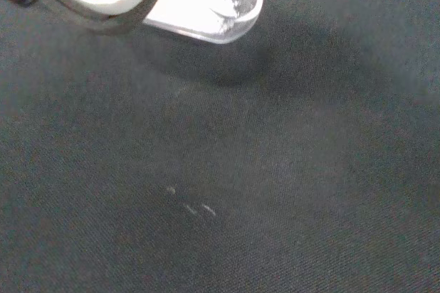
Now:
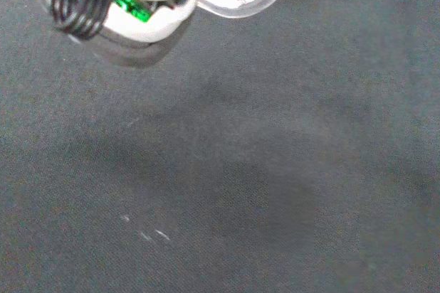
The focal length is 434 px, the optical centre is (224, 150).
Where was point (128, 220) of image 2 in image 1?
[174, 192]
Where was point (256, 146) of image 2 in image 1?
[307, 124]
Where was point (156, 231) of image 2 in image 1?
[203, 205]
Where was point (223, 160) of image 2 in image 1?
[272, 136]
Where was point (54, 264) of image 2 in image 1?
[99, 232]
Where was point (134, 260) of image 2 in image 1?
[180, 233]
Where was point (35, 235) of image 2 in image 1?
[80, 200]
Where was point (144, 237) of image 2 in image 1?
[190, 211]
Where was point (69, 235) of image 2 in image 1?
[114, 203]
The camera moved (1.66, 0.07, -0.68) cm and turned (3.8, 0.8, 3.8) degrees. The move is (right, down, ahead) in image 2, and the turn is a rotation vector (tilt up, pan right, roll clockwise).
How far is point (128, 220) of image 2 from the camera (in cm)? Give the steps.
In image 1: (174, 192)
Lens distortion: small
With the camera's turn undone = (174, 192) rotated by (-3.8, -0.8, -3.8) degrees = (171, 225)
Parallax in x = 171 − 128 = 43 px
Pixels from centre = 171 − 224 = -53 px
Depth = (focal length × move right − pixels from centre × move ahead) ÷ parallax = (434 × 1.66 − (-53) × (-0.68)) ÷ 43 = (720.44 − 36.04) ÷ 43 = 684.4 ÷ 43 = 15.9 cm
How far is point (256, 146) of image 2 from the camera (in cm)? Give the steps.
In image 1: (307, 124)
Lens distortion: small
With the camera's turn undone = (307, 124) rotated by (-3.8, -0.8, -3.8) degrees = (300, 148)
Parallax in x = 300 − 256 = 44 px
Pixels from centre = 300 − 224 = 76 px
Depth = (focal length × move right − pixels from centre × move ahead) ÷ parallax = (434 × 1.66 − 76 × (-0.68)) ÷ 44 = (720.44 − (-51.68)) ÷ 44 = 772.12 ÷ 44 = 17.5 cm
